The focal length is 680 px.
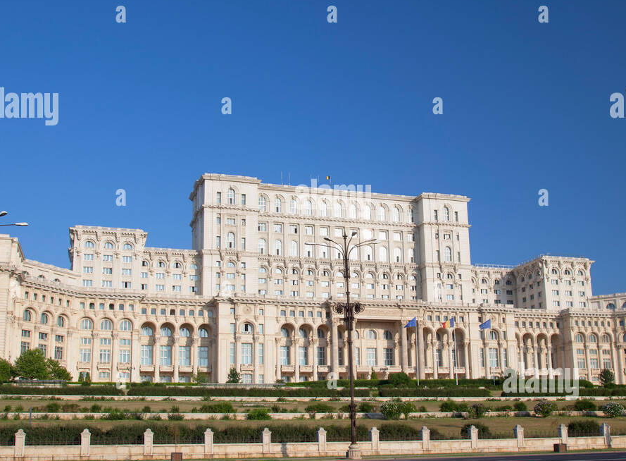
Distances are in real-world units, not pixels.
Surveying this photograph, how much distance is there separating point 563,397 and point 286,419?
35421 mm

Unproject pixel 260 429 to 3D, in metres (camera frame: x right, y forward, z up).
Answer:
(-3.19, 41.32, -12.06)

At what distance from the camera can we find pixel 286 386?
3087 inches

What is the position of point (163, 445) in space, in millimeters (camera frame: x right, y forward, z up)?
(-7653, 35012, -10967)

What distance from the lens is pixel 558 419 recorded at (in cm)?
5383

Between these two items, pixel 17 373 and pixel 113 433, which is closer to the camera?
pixel 113 433

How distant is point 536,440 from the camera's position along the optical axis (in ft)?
131

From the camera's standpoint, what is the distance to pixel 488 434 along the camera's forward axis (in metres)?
41.9

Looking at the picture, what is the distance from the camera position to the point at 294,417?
52.8 m

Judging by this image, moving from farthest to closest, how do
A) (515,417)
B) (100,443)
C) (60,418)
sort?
(515,417) → (60,418) → (100,443)

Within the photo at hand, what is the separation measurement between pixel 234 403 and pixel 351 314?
2729 cm

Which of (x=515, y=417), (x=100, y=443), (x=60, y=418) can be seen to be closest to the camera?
(x=100, y=443)

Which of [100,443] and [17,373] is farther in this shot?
[17,373]

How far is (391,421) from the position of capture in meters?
48.8

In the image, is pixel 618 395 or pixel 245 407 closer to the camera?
pixel 245 407

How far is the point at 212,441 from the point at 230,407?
2023cm

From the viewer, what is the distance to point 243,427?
40532 mm

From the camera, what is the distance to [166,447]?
1361 inches

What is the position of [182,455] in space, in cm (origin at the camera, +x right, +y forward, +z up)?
(-641, 3376, -1110)

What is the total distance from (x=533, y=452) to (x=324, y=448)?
11.8m

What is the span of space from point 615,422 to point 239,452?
3209cm

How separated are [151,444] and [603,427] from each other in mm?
26779

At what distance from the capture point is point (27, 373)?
253 ft
